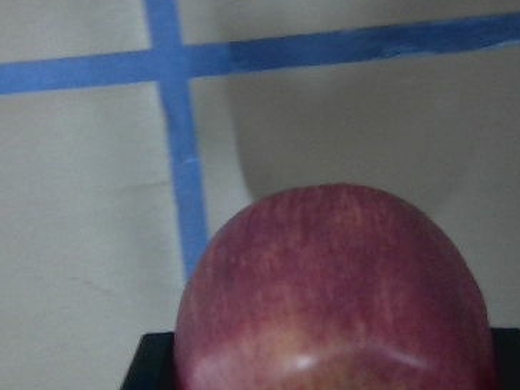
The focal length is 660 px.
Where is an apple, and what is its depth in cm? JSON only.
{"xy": [333, 342], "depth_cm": 12.0}
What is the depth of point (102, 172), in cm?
21.4
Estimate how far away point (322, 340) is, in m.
0.121
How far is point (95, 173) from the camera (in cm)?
21.5
